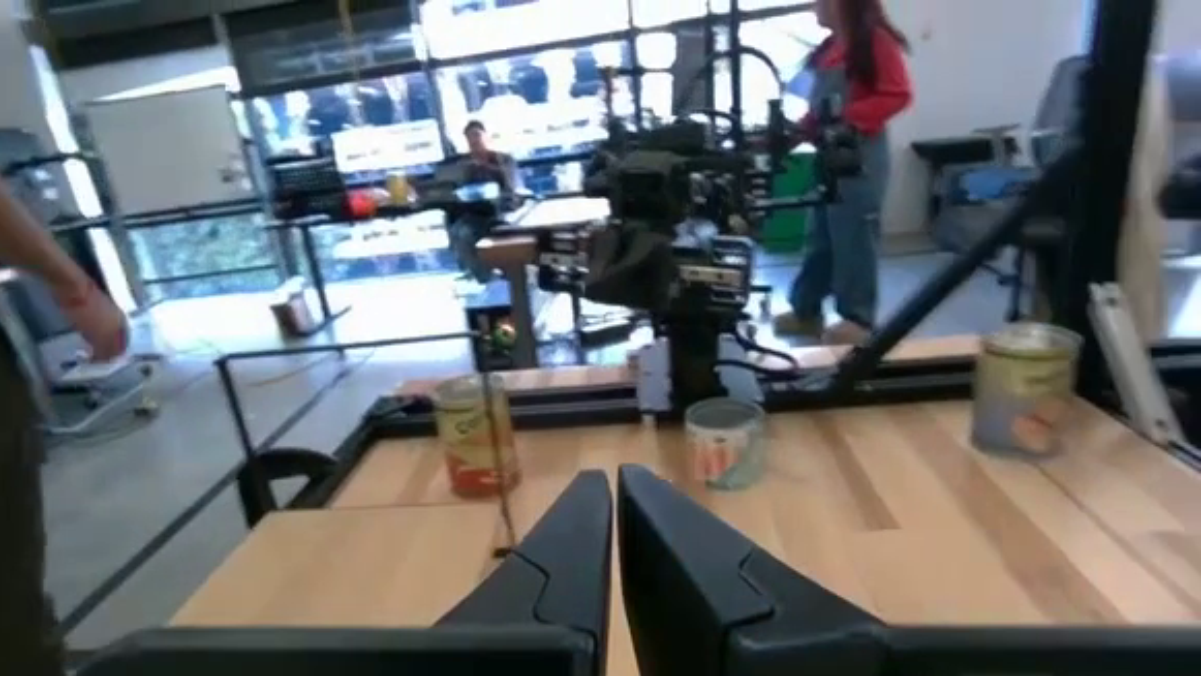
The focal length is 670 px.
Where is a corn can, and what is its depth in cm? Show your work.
Position in the image: (1028, 352)
Edges: (1015, 454), (1033, 323)
Span in pixels = √((1033 - 1015)² + (454 - 323)²) = 132 px
Actual span ≈ 11.0 cm
Distance from the camera = focal length × actual span / span in pixels = 670 × 11.0 / 132 = 55.8 cm
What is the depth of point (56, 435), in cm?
306.6
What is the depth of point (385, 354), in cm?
369.6
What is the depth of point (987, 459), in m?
0.561
